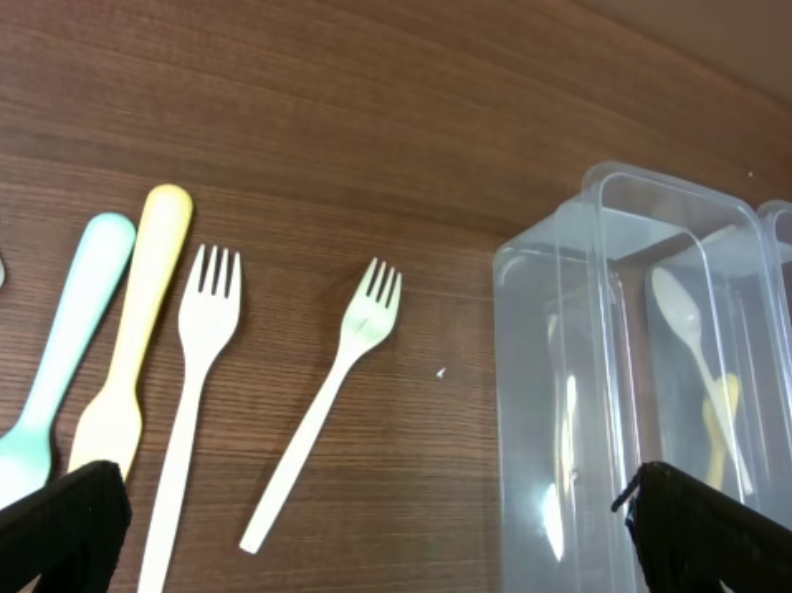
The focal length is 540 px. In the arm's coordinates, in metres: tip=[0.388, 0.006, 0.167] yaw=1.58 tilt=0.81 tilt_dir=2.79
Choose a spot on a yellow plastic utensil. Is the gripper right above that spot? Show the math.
Yellow plastic utensil: pixel (111, 423)
Where the gripper would land: (249, 469)
Offset right in the picture: about -0.062 m
Offset up in the picture: about 0.019 m
Picture right, in the arm's axes = (cos(yaw), sin(yaw)) = (cos(1.58), sin(1.58)) = (-0.009, 1.000)
Picture up, in the arm's axes = (-sin(yaw), cos(yaw)) = (-1.000, -0.009)
Move = offset right * picture right + offset up * picture up = -0.062 * (-0.009, 1.000) + 0.019 * (-1.000, -0.009) = (-0.018, -0.062) m
Target = tip + move = (0.388, 0.006) + (-0.018, -0.062) = (0.370, -0.056) m
Length of the move = sqrt((-0.018)^2 + (-0.062)^2) = 0.065 m
Lined up (within 0.02 m)? 0.065 >= 0.02, so no
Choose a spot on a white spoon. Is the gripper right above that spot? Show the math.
White spoon: pixel (677, 304)
Where the gripper would land: (249, 469)
Offset right in the picture: about 0.289 m
Offset up in the picture: about 0.111 m
Picture right, in the arm's axes = (cos(yaw), sin(yaw)) = (cos(1.58), sin(1.58)) = (-0.009, 1.000)
Picture up, in the arm's axes = (-sin(yaw), cos(yaw)) = (-1.000, -0.009)
Move = offset right * picture right + offset up * picture up = 0.289 * (-0.009, 1.000) + 0.111 * (-1.000, -0.009) = (-0.114, 0.288) m
Target = tip + move = (0.388, 0.006) + (-0.114, 0.288) = (0.274, 0.294) m
Length of the move = sqrt((-0.114)^2 + 0.288^2) = 0.310 m
Lined up (within 0.02 m)? 0.310 >= 0.02, so no
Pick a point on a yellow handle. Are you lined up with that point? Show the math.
Yellow handle: pixel (167, 208)
Where the gripper would land: (249, 469)
Offset right in the picture: about -0.051 m
Offset up in the picture: about 0.122 m
Picture right, in the arm's axes = (cos(yaw), sin(yaw)) = (cos(1.58), sin(1.58)) = (-0.009, 1.000)
Picture up, in the arm's axes = (-sin(yaw), cos(yaw)) = (-1.000, -0.009)
Move = offset right * picture right + offset up * picture up = -0.051 * (-0.009, 1.000) + 0.122 * (-1.000, -0.009) = (-0.122, -0.052) m
Target = tip + move = (0.388, 0.006) + (-0.122, -0.052) = (0.266, -0.046) m
Length of the move = sqrt((-0.122)^2 + (-0.052)^2) = 0.133 m
Lined up (within 0.02 m)? 0.133 >= 0.02, so no
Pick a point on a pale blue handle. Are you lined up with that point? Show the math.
Pale blue handle: pixel (104, 250)
Where the gripper would land: (249, 469)
Offset right in the picture: about -0.075 m
Offset up in the picture: about 0.098 m
Picture right, in the arm's axes = (cos(yaw), sin(yaw)) = (cos(1.58), sin(1.58)) = (-0.009, 1.000)
Picture up, in the arm's axes = (-sin(yaw), cos(yaw)) = (-1.000, -0.009)
Move = offset right * picture right + offset up * picture up = -0.075 * (-0.009, 1.000) + 0.098 * (-1.000, -0.009) = (-0.097, -0.076) m
Target = tip + move = (0.388, 0.006) + (-0.097, -0.076) = (0.291, -0.070) m
Length of the move = sqrt((-0.097)^2 + (-0.076)^2) = 0.123 m
Lined up (within 0.02 m)? 0.123 >= 0.02, so no
